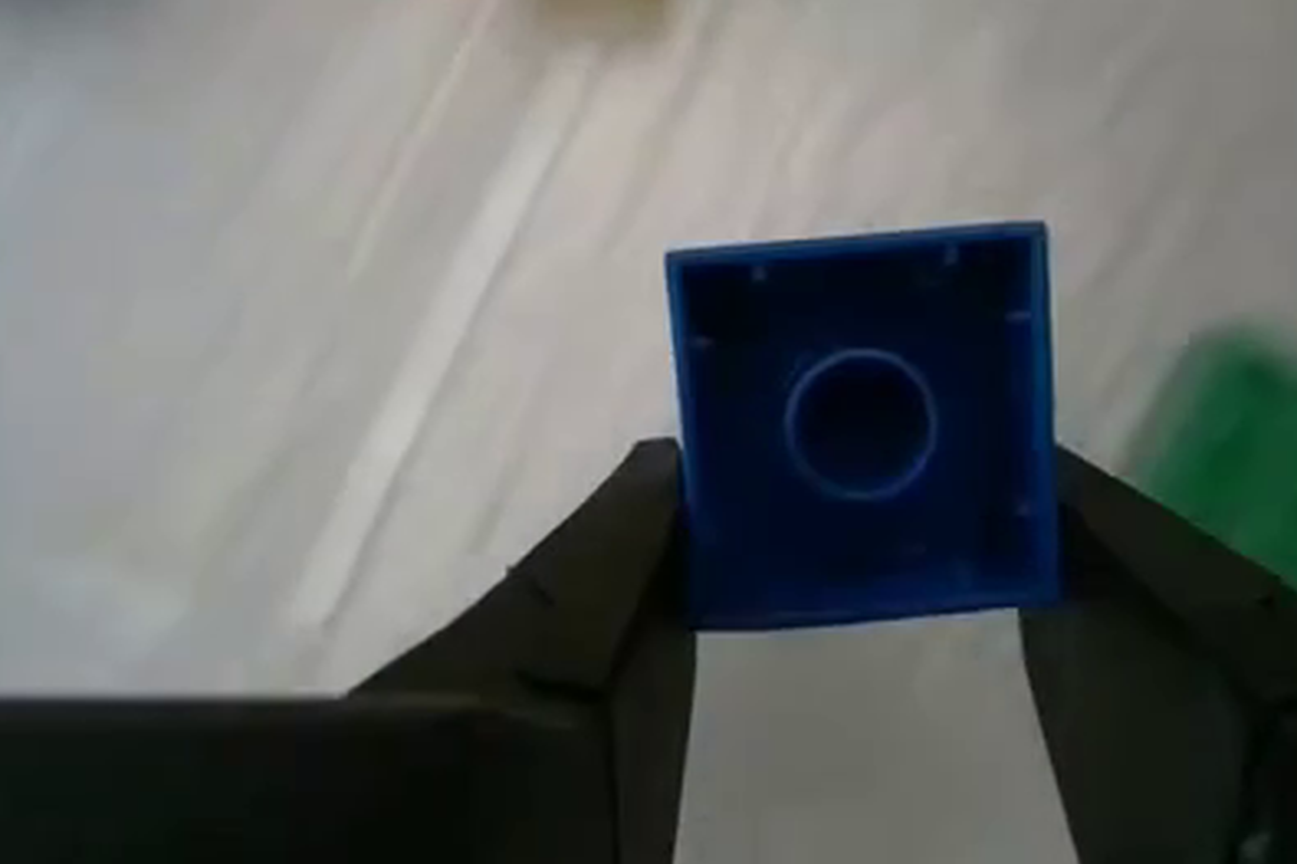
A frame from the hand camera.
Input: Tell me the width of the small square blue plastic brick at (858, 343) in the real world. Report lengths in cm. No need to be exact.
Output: 3 cm
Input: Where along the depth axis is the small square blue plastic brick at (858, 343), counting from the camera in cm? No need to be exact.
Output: 9 cm
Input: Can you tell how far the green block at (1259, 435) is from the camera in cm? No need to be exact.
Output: 17 cm
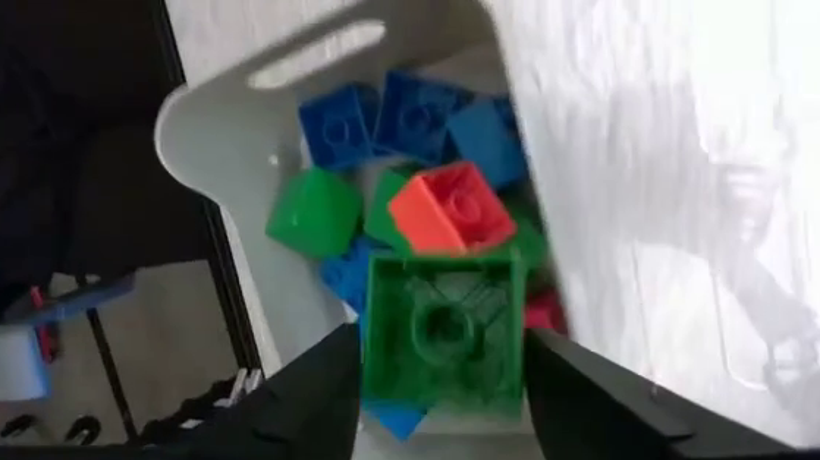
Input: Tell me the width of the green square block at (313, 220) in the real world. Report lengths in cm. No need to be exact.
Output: 4 cm
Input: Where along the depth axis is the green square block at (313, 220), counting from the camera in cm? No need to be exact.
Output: 21 cm
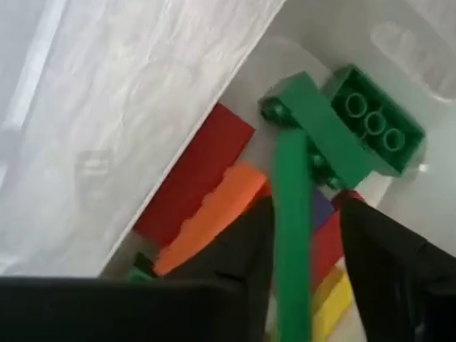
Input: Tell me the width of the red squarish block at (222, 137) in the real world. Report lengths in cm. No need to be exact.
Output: 2 cm
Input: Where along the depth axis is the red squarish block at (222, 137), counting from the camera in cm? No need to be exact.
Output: 18 cm
